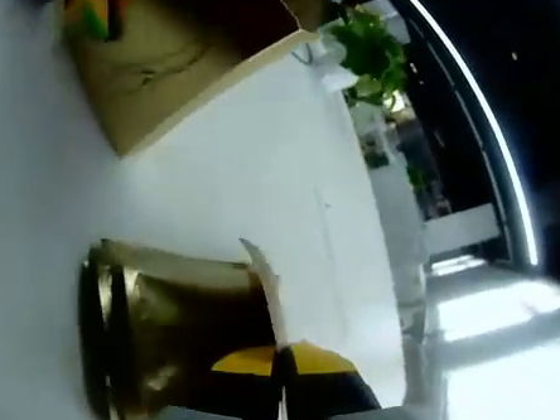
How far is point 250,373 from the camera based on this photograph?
82 millimetres

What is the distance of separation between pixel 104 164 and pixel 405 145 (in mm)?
5632

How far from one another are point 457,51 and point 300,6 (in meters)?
4.670

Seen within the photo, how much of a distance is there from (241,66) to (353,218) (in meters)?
0.604

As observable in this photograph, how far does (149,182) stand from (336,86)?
2.826ft

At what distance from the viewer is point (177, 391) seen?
0.119m

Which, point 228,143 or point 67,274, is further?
point 228,143

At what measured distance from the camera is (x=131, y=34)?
0.118m

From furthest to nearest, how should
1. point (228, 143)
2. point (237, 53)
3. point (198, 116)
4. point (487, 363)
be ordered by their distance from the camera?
point (487, 363) > point (228, 143) > point (198, 116) > point (237, 53)

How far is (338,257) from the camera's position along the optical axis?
0.501 meters

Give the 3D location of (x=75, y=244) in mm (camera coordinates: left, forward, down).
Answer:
(126, 128, 19)

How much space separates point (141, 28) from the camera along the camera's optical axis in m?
0.114

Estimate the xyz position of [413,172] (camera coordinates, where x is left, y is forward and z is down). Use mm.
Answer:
(-2130, 3904, -630)

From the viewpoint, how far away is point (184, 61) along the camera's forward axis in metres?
0.119

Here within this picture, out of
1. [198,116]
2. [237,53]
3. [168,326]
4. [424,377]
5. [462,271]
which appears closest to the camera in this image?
[237,53]

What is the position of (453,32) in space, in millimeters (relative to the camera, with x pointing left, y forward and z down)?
(-2676, 2810, -2825)

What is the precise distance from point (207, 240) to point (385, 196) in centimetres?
103.7

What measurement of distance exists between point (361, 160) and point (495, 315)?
2.817 meters

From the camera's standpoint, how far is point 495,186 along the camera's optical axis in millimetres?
3836

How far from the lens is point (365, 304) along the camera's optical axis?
1.920ft

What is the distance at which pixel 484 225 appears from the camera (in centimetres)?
429.2

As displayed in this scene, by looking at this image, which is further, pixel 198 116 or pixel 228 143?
pixel 228 143

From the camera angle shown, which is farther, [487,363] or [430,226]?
[430,226]
